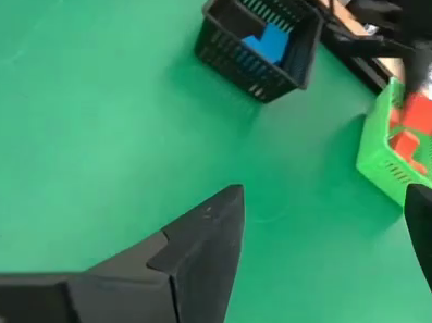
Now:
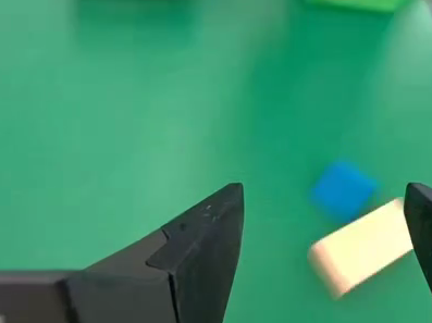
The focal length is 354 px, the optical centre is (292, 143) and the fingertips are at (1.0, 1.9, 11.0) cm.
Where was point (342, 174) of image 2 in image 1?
out of view
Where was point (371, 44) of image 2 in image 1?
[384, 227]
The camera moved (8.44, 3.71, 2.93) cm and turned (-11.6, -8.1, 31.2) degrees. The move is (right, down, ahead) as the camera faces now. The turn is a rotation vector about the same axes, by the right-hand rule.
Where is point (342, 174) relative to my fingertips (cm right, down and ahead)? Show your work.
Same point in image 1: out of view, so can't triangulate
Depth: about 22.7 cm
Right of the camera = (x - centre x) * depth / focal length = (342 - 292) * 22.7 / 354 = 3.2 cm
Down from the camera = (y - centre y) * depth / focal length = (174 - 143) * 22.7 / 354 = 2.0 cm
From the fingertips = (right, down, depth) - fingertips = (3.2, 2.0, 22.7) - (1.0, 1.9, 11.0) = (2.2, 0.1, 11.7) cm
Between the fingers? no
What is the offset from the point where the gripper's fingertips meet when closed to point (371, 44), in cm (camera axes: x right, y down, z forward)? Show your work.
Same point in image 1: (384, 227)
Lens distortion: small
Without the rotation = (384, 227) rotated by (11.6, 8.1, -31.2) degrees = (449, 84)
Disparity in x = 449 - 371 = 78 px
Pixels from centre = 449 - 292 = 157 px
Depth = (focal length * move right - pixels from centre * move ahead) / disparity = (354 * 8.44 - 157 * 2.93) / 78 = (2987.76 - 460.01) / 78 = 2527.75 / 78 = 32.4 cm
Right of the camera: about 7.3 cm
Down from the camera: about -9.2 cm
From the fingertips = (right, down, depth) - fingertips = (7.3, -9.2, 32.4) - (1.0, 1.9, 11.0) = (6.3, -11.1, 21.4) cm
Between the fingers? no
